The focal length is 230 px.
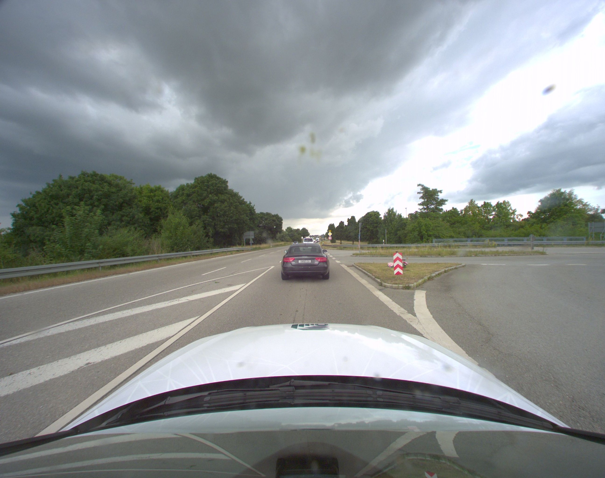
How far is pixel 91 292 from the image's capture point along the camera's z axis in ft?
22.6

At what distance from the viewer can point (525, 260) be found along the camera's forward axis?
1569cm

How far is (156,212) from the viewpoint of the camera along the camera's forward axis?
3492 cm

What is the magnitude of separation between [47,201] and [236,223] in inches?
754

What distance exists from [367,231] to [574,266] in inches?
1880

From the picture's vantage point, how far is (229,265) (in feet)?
46.5

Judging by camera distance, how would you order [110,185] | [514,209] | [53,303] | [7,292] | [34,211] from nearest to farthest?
[53,303] < [7,292] < [34,211] < [110,185] < [514,209]

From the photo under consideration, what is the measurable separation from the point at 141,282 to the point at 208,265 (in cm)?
598

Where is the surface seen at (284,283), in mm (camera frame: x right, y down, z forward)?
(-781, 1569, 7914)

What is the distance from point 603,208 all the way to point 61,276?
202ft

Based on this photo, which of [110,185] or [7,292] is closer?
[7,292]

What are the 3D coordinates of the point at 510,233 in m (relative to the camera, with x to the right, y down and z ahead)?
(31.29, -0.61, 34.83)

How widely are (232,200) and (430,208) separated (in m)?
30.9

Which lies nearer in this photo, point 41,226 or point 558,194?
point 41,226

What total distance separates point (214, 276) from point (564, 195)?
173ft

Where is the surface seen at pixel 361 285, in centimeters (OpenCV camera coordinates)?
(180, 154, 743)

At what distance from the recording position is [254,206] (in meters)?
49.1

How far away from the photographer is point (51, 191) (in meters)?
23.1

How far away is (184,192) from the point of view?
111 feet

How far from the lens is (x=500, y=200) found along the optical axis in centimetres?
4412

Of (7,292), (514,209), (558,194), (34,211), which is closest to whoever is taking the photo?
(7,292)

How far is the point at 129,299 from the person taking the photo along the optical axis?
603 centimetres

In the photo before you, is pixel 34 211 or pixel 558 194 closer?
pixel 34 211
